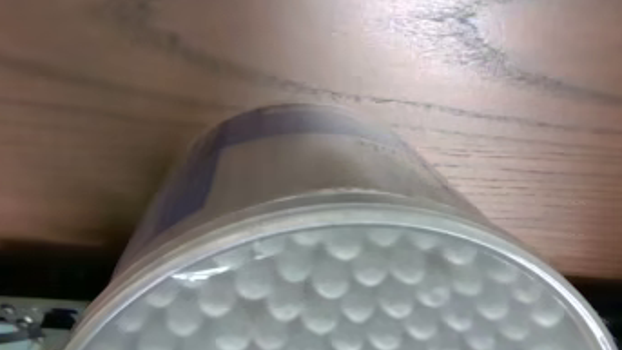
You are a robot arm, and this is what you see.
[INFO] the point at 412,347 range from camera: 3 in
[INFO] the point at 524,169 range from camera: 10 in
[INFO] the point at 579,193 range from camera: 10 in
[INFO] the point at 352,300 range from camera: 3 in
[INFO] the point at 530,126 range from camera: 9 in
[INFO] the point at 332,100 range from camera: 9 in
